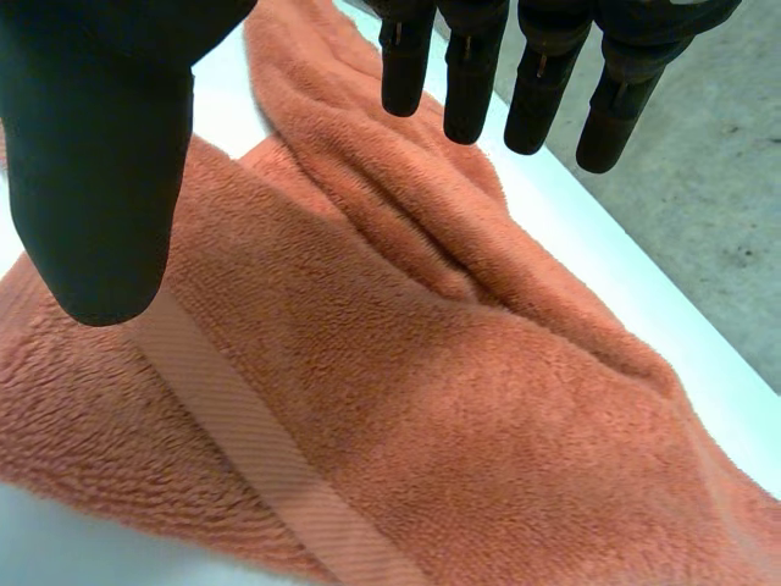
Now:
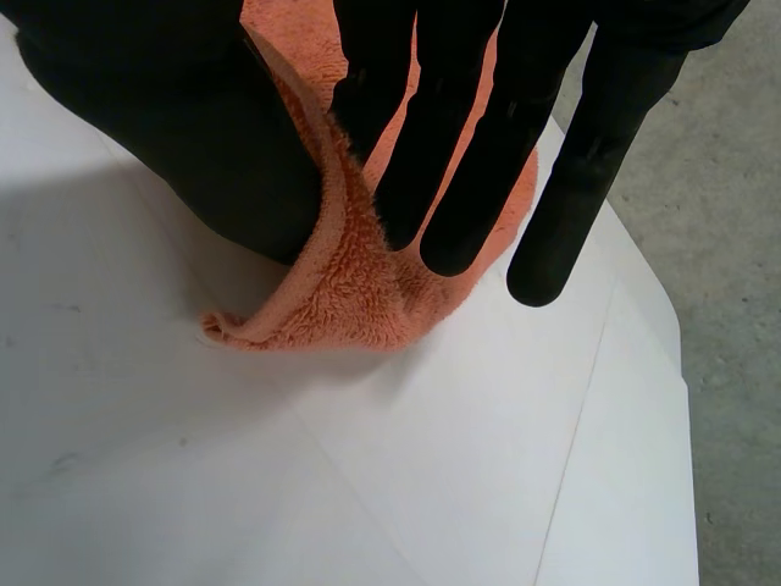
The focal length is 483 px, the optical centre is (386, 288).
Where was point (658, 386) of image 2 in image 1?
out of view
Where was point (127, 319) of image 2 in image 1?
out of view
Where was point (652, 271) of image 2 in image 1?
out of view
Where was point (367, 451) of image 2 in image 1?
out of view
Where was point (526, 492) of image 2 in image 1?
out of view
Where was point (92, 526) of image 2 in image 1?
out of view
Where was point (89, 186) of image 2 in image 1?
out of view
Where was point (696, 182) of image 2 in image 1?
out of view
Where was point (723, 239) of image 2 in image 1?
out of view
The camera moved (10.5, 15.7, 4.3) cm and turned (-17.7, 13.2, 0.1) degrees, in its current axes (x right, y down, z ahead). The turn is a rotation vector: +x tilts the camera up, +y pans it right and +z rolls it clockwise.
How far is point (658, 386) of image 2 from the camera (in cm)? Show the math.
Same point in image 1: out of view, so can't triangulate
Depth ≈ 38.1 cm
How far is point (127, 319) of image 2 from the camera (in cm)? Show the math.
Same point in image 1: out of view, so can't triangulate
Depth ≈ 11.8 cm
